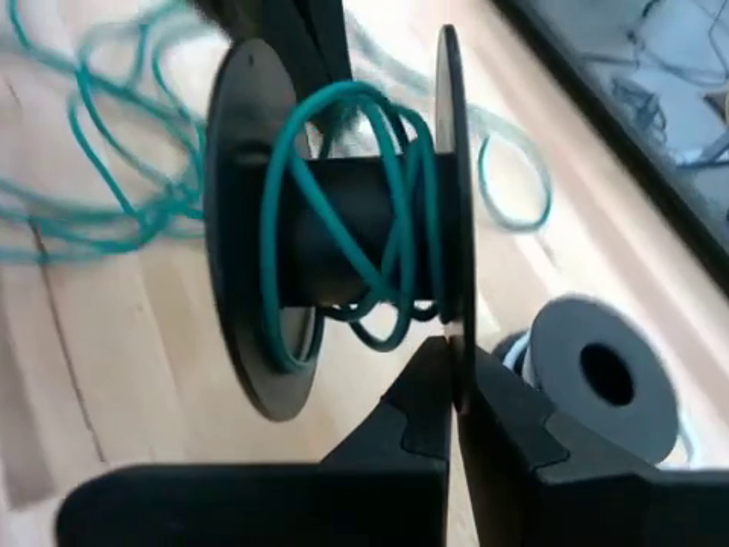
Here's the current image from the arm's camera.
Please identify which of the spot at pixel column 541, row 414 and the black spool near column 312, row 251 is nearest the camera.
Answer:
The spot at pixel column 541, row 414
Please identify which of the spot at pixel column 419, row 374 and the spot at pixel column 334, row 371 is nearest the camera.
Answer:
The spot at pixel column 419, row 374
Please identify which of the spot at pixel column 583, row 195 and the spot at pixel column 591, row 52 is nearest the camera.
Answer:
The spot at pixel column 583, row 195
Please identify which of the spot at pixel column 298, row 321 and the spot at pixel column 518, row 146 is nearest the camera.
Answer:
The spot at pixel column 298, row 321
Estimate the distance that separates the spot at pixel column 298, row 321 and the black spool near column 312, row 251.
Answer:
18 mm
